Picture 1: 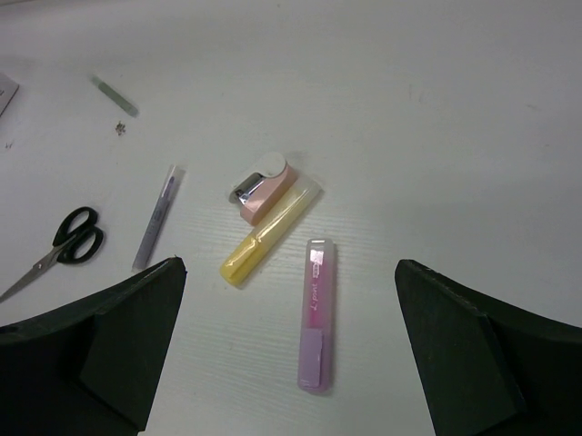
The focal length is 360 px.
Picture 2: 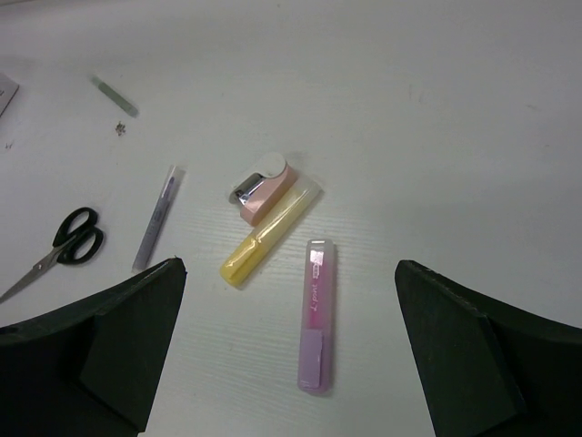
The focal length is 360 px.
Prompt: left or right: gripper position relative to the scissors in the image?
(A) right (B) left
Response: A

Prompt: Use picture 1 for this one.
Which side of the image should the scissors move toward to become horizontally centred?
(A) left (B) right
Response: B

